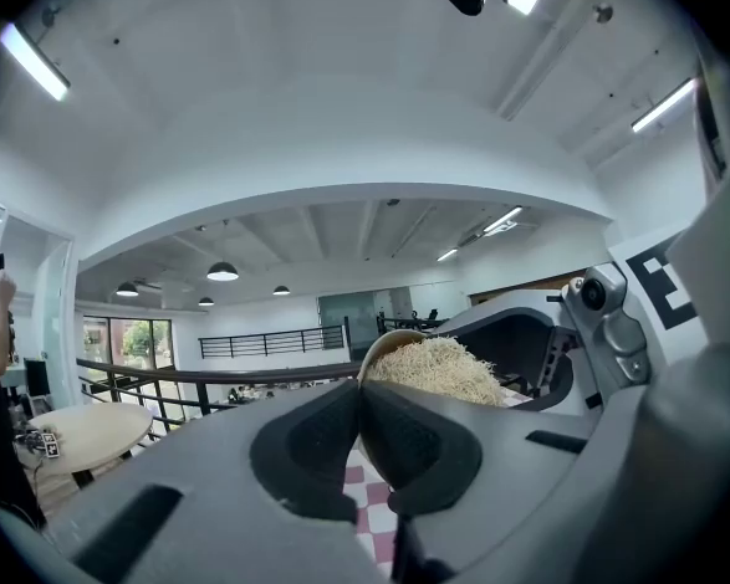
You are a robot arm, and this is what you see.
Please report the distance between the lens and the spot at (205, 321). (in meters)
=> 6.011
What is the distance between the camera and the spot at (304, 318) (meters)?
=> 6.711
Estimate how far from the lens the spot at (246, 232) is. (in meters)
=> 4.123
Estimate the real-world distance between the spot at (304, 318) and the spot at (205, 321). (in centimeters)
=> 407.9
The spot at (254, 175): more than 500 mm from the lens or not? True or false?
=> True.
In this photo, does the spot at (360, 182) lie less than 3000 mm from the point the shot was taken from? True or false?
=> True.
